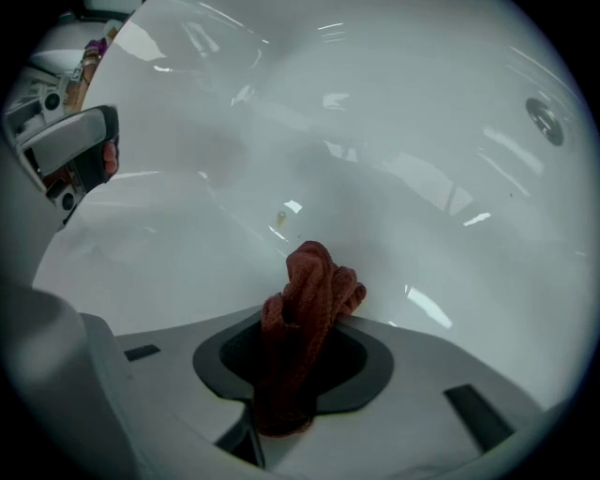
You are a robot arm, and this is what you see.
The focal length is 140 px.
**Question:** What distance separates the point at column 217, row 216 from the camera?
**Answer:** The point at column 217, row 216 sits about 22.3 cm away.

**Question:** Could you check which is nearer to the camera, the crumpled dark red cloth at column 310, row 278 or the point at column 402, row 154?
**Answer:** The crumpled dark red cloth at column 310, row 278.

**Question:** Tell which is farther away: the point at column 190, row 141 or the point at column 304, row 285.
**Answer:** My answer is the point at column 190, row 141.

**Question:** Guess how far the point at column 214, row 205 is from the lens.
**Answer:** It's about 22.6 cm away.

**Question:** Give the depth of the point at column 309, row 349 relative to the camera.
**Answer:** Close to 7.3 cm.

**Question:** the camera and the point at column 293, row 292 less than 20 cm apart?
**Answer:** yes

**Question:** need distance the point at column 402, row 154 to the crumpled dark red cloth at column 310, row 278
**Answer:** The distance is about 14.7 cm.

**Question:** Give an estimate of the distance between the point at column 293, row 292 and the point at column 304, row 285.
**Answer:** Close to 0.8 cm.

